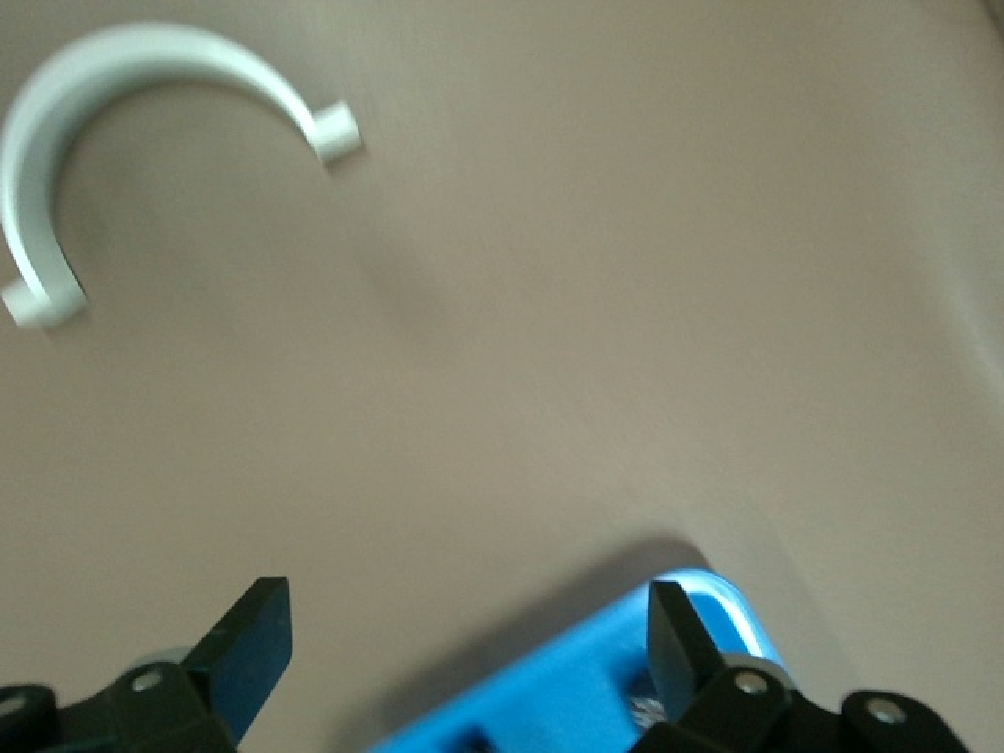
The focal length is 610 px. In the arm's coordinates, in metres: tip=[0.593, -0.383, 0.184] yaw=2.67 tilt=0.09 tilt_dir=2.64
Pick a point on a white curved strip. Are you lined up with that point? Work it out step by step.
White curved strip: at (116, 61)
Going straight down, the gripper lands at: (460, 462)
Error right in the picture ≈ -0.167 m
Error up in the picture ≈ 0.212 m
Picture right, in the arm's axes = (cos(yaw), sin(yaw)) = (cos(2.67), sin(2.67)) = (-0.891, 0.454)
Picture up, in the arm's axes = (-sin(yaw), cos(yaw)) = (-0.454, -0.891)
Move = error right · picture right + error up · picture up = -0.167 · (-0.891, 0.454) + 0.212 · (-0.454, -0.891) = (0.053, -0.265) m
Target = tip + move = (0.593, -0.383) + (0.053, -0.265) = (0.646, -0.648) m
Distance to move = √(0.053² + (-0.265)²) = 0.270 m
Lined up (within 0.02 m)? 0.270 ≥ 0.02, so no
